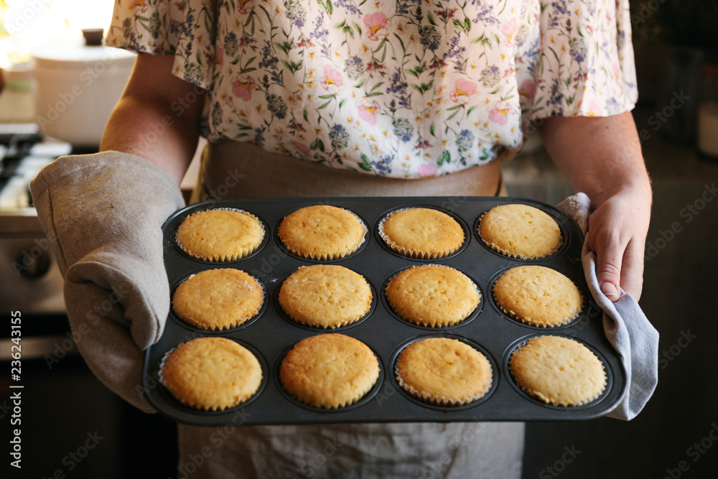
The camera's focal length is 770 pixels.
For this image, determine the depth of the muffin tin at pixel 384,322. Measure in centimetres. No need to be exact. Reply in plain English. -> The z-distance from the camera to the muffin tin at pixel 384,322 is 65 centimetres.
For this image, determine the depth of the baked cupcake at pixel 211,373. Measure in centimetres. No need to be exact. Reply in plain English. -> The z-distance from the camera to the baked cupcake at pixel 211,373 is 59 centimetres.
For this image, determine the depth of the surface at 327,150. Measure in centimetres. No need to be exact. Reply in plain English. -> The z-distance from the camera to the surface at 327,150 is 72 centimetres.
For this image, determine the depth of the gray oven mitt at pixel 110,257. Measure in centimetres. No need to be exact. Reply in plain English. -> The z-distance from the camera to the gray oven mitt at pixel 110,257 is 58 centimetres.
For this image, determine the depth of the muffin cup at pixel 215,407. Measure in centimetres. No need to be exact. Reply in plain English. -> The z-distance from the camera to the muffin cup at pixel 215,407 is 57 centimetres.
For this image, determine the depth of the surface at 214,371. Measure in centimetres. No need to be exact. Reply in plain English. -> The z-distance from the camera to the surface at 214,371 is 59 centimetres.
